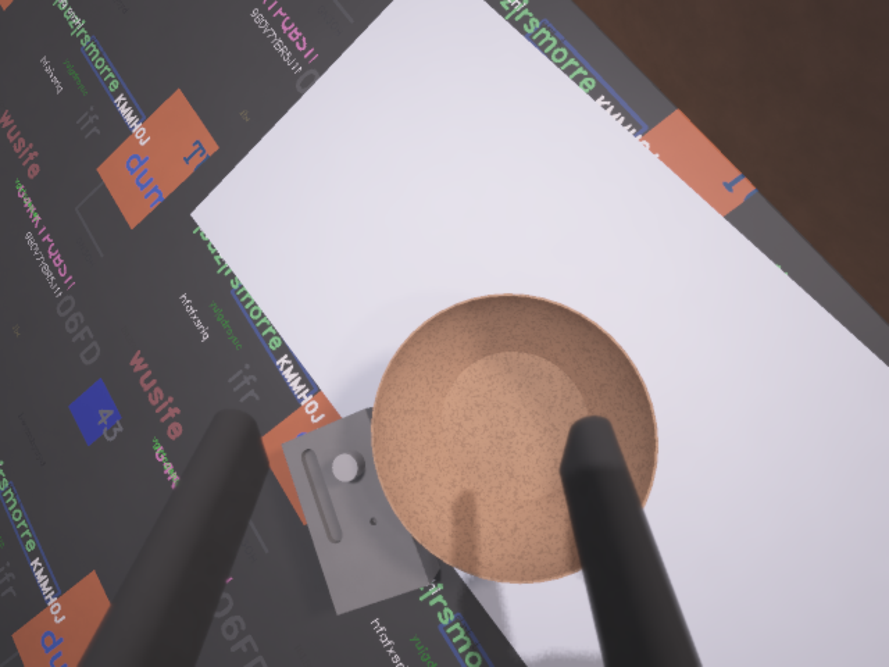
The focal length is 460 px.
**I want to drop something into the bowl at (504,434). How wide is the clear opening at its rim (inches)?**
6.1 inches

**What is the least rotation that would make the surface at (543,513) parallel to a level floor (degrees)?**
51°

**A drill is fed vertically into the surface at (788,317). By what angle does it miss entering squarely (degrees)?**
0°

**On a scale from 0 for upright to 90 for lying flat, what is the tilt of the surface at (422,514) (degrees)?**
28°

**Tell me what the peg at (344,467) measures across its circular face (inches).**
0.7 inches

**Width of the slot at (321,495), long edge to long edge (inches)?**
0.5 inches

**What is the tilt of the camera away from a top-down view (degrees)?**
15°

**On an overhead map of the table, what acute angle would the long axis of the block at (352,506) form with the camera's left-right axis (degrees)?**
68°

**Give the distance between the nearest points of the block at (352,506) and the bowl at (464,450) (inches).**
0.6 inches

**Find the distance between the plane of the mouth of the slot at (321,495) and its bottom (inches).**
0.2 inches

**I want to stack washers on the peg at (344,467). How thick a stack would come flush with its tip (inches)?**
0.5 inches

